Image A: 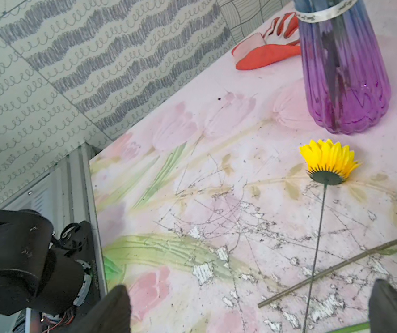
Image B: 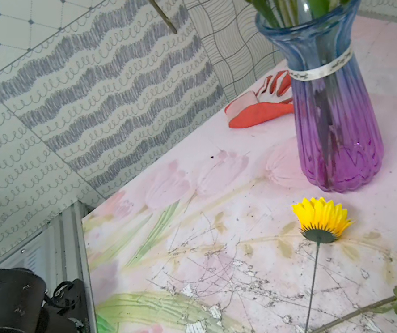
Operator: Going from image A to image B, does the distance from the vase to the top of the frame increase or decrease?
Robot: increase
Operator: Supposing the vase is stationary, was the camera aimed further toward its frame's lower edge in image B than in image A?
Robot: no
